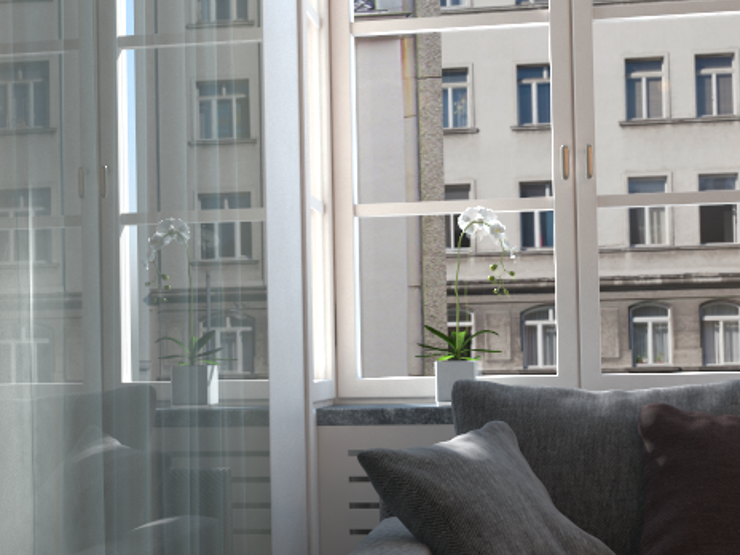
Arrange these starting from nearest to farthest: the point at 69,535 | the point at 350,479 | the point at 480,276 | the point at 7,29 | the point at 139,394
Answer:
the point at 7,29 < the point at 69,535 < the point at 139,394 < the point at 350,479 < the point at 480,276

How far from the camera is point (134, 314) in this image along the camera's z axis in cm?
212

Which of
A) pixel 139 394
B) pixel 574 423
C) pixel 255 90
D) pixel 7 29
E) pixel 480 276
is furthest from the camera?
pixel 480 276

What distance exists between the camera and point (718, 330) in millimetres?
57287

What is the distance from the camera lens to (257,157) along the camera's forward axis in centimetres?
307

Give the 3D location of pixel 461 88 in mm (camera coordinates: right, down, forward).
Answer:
(3968, -8222, 62051)

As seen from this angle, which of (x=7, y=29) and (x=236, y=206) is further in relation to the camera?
(x=236, y=206)

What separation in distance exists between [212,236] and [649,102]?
190 feet

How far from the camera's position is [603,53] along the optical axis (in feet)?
196

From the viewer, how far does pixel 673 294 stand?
191 ft

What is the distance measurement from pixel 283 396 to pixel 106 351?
1.33m

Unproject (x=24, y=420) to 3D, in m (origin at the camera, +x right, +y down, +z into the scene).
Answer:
(-0.41, 0.17, 1.66)

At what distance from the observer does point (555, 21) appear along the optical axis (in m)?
4.03

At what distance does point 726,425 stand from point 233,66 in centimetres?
137

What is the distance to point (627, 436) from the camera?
3285 mm

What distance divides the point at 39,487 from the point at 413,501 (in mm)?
1338

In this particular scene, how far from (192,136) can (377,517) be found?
1.53 m

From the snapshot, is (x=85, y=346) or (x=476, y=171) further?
(x=476, y=171)

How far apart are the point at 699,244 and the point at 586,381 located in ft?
182

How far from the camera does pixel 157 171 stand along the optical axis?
226cm

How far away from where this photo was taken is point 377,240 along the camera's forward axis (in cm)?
6213

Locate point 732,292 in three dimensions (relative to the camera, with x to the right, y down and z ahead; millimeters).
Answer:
(14473, 630, 57162)

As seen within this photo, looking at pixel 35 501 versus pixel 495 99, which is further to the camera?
pixel 495 99
